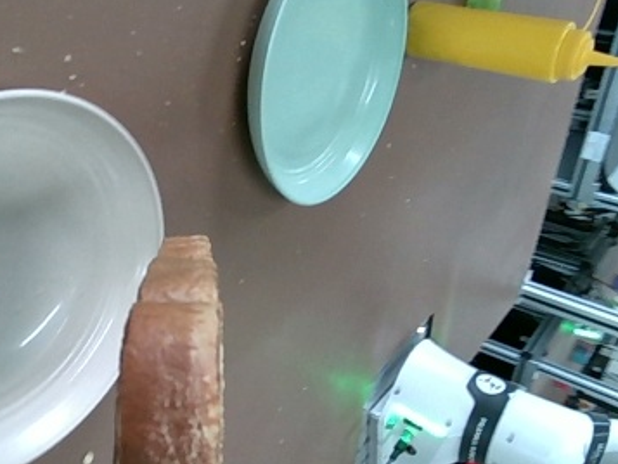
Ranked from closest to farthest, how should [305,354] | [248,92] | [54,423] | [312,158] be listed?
1. [54,423]
2. [248,92]
3. [312,158]
4. [305,354]

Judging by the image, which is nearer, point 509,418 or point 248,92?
point 248,92

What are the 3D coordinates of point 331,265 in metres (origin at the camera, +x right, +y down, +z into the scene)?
(0.020, 0.033, 0.659)

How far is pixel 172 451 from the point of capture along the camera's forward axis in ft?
0.396

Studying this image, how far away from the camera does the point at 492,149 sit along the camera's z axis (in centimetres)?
101.0

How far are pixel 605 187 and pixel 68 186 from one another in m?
2.099

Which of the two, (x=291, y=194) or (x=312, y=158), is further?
(x=312, y=158)

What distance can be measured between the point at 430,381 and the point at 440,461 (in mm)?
115

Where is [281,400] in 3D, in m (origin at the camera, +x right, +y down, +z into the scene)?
(-0.028, 0.168, 0.661)

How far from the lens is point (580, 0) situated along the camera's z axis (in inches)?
45.32

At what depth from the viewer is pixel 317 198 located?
0.534 meters

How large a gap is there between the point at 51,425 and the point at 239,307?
20.8cm

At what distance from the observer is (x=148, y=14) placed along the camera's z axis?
0.361 meters

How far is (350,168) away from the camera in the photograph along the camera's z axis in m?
0.568

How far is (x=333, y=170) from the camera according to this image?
1.822 ft

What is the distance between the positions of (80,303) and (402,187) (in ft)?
1.532

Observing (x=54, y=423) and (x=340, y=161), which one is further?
(x=340, y=161)

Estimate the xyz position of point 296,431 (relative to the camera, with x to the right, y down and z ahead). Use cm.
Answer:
(-1.4, 21.7, 71.8)

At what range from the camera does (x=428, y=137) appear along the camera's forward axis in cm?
77.5

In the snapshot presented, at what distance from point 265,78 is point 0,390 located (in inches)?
9.69

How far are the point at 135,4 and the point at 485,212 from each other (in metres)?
0.836

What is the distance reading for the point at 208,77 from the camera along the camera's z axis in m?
0.419

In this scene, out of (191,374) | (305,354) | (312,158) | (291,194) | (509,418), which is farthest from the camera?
(509,418)
